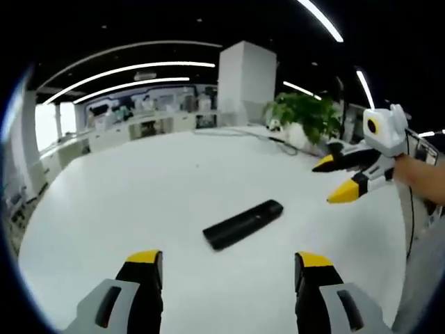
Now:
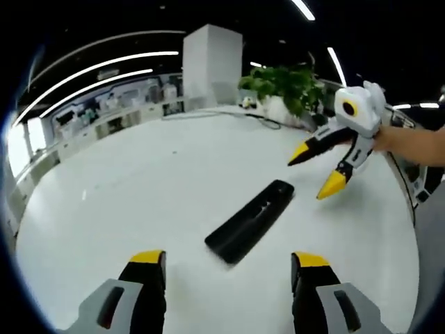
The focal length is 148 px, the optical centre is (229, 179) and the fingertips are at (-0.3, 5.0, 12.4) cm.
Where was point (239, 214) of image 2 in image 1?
[232, 219]
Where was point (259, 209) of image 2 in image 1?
[248, 219]
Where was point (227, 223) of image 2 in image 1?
[221, 223]
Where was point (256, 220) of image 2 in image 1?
[243, 226]
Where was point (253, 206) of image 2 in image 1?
[244, 216]
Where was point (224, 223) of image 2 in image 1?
[219, 222]
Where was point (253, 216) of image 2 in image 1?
[242, 223]
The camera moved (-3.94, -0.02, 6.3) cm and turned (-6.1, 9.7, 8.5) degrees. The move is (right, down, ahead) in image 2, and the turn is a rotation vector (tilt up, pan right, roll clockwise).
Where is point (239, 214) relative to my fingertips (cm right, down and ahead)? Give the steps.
Match in image 1: (232, 219)
Lens distortion: small
Without the rotation = (232, 219) rotated by (6.1, -9.7, -8.5) degrees = (212, 204)
Disparity in x = 212 - 239 = -27 px
Pixels from centre = 212 - 229 = -17 px
Depth = (focal length * move right - pixels from centre * move ahead) / disparity = (148 * (-3.94) - (-17) * 6.3) / (-27) = (-583.12 - (-107.1)) / (-27) = -476.02 / (-27) = 17.6 cm
Right of the camera ≈ 1.1 cm
Down from the camera ≈ 4.3 cm
From the fingertips = (right, down, depth) - fingertips = (1.1, 4.3, 17.6) - (-0.3, 5.0, 12.4) = (1.4, -0.7, 5.2) cm
Between the fingers? no
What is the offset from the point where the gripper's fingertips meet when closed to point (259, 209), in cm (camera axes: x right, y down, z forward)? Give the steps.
Match in image 1: (248, 219)
Lens distortion: small
Without the rotation = (248, 219) rotated by (6.1, -9.7, -8.5) degrees = (227, 201)
Disparity in x = 227 - 259 = -32 px
Pixels from centre = 227 - 229 = -2 px
Depth = (focal length * move right - pixels from centre * move ahead) / disparity = (148 * (-3.94) - (-2) * 6.3) / (-32) = (-583.12 - (-12.6)) / (-32) = -570.52 / (-32) = 17.8 cm
Right of the camera = (x - centre x) * depth / focal length = (259 - 229) * 17.8 / 148 = 3.6 cm
Down from the camera = (y - centre y) * depth / focal length = (209 - 179) * 17.8 / 148 = 3.6 cm
From the fingertips = (right, down, depth) - fingertips = (3.6, 3.6, 17.8) - (-0.3, 5.0, 12.4) = (3.9, -1.4, 5.4) cm
Between the fingers? no
